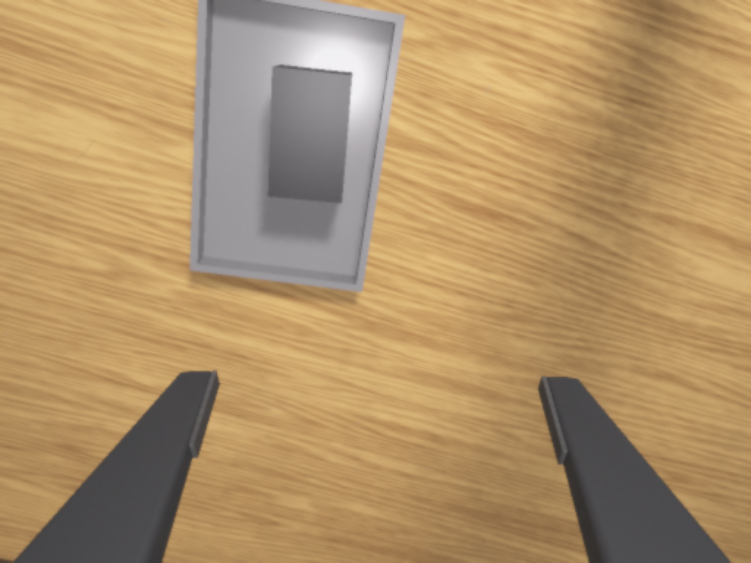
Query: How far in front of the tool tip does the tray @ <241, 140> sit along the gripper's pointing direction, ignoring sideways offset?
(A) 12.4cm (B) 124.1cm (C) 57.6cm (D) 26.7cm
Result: (D)
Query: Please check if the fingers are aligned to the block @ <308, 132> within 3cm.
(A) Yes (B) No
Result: (B)
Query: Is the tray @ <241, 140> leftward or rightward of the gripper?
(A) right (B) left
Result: (B)
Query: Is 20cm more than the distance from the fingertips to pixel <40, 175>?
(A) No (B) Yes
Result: (A)
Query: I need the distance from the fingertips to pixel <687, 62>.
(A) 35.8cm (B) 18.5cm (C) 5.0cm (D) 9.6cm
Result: (A)
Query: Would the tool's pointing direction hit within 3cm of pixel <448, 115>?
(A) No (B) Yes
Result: (A)
